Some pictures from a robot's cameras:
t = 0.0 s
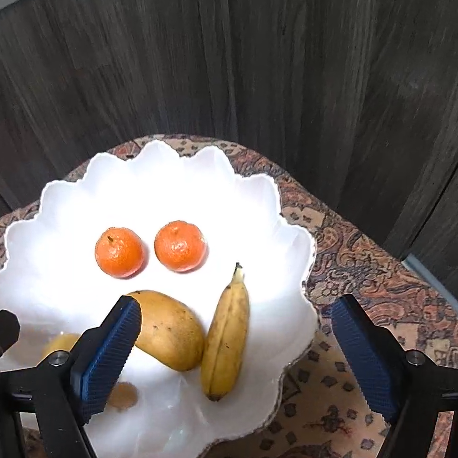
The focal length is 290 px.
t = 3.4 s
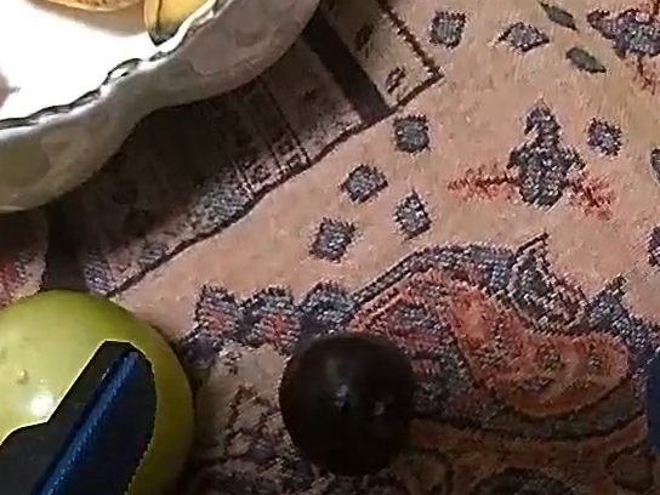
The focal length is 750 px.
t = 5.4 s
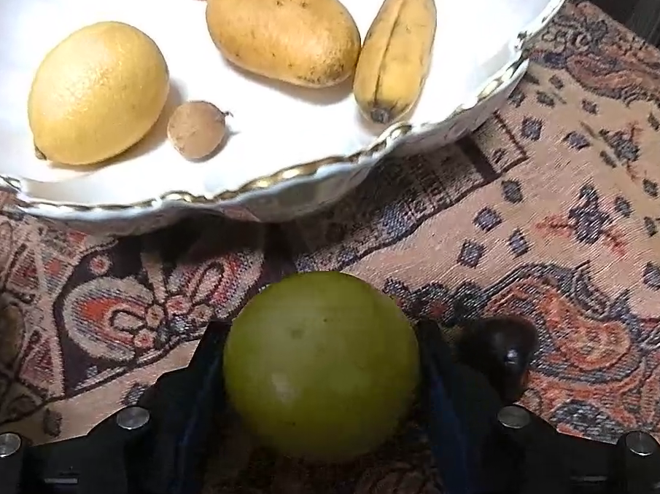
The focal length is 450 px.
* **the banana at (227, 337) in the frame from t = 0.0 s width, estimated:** 1.1 inches
